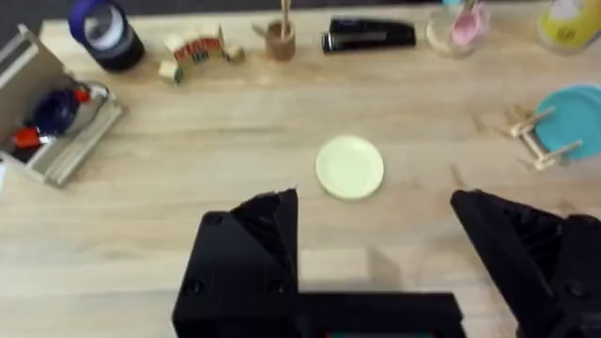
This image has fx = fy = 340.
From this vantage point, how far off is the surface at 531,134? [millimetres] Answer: around 603 mm
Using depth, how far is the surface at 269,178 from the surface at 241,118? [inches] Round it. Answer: around 5 in
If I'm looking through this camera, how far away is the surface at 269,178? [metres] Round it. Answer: around 0.59 m
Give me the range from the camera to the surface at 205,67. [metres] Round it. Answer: around 0.67 m
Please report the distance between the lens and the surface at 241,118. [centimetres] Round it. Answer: around 63 cm
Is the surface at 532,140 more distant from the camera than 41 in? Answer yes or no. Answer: no
